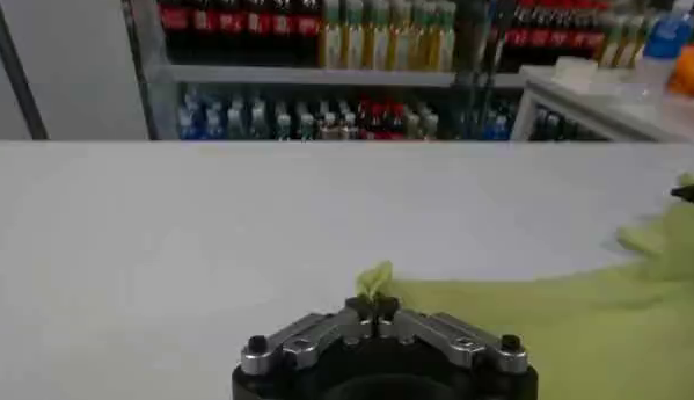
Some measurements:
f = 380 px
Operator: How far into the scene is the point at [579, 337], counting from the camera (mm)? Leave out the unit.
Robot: 250
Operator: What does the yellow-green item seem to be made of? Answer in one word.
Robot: Fabric
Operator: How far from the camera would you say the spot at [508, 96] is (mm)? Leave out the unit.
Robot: 1409
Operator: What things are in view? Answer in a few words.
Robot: Gripper, yellow-green cloth, white table, bottles on shelves
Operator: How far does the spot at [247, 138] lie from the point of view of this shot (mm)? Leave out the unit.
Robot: 1212
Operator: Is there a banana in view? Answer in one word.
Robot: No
